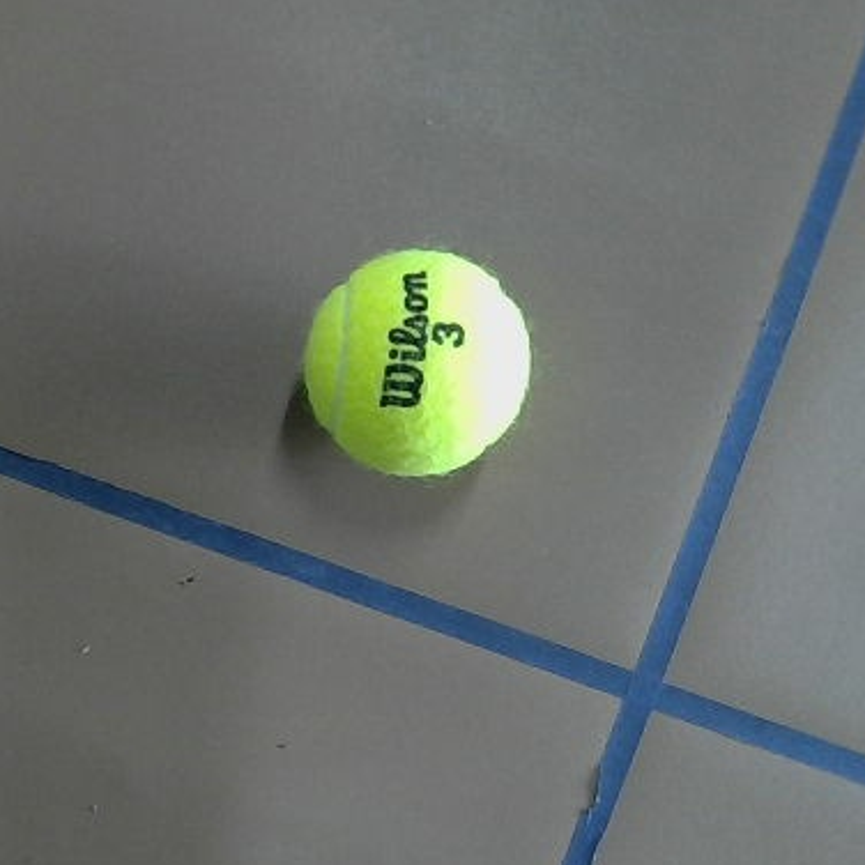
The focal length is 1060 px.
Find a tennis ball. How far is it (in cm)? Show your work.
Position in the image: (417, 341)
Endpoints: (416, 251), (416, 475)
Size in pixels = 475 - 251 = 224 px
Real size ≈ 6.5 cm
Distance from the camera = focal length * real size / size in pixels = 1060 * 6.5 / 224 = 30.8 cm
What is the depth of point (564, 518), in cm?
36.2
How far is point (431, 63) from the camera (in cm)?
36.1
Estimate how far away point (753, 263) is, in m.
0.36
